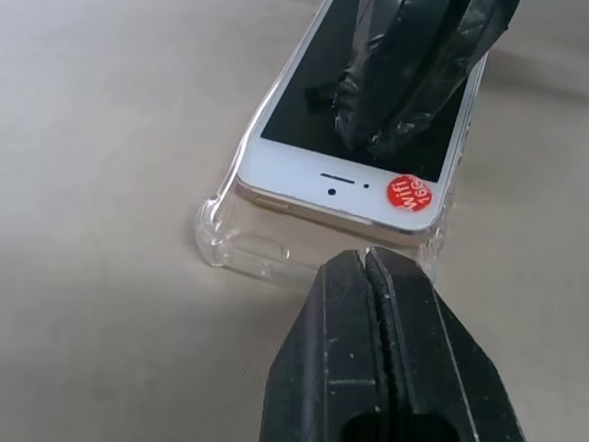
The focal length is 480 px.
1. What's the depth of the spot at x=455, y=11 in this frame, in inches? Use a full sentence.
From the lens, the spot at x=455, y=11 is about 3.8 in away.
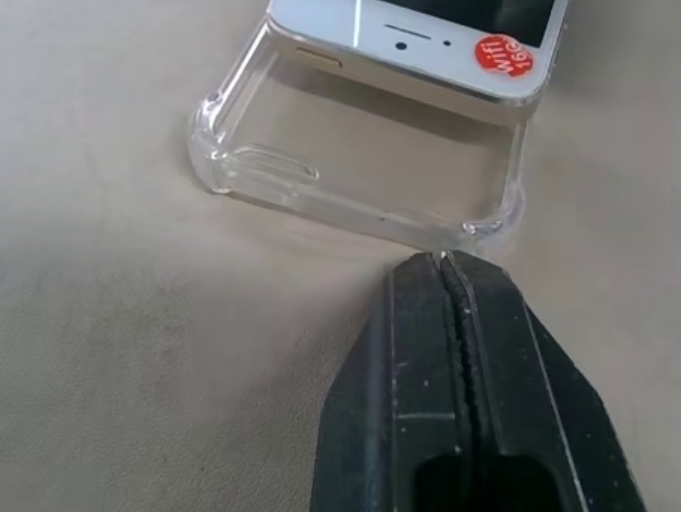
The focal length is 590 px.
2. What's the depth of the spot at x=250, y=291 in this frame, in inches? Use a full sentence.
From the lens, the spot at x=250, y=291 is about 3.9 in away.
